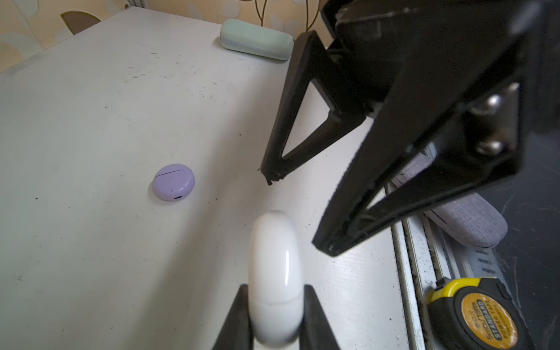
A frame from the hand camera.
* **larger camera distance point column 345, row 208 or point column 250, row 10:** point column 250, row 10
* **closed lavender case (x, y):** column 173, row 182
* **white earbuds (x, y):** Not found
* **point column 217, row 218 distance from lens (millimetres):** 261
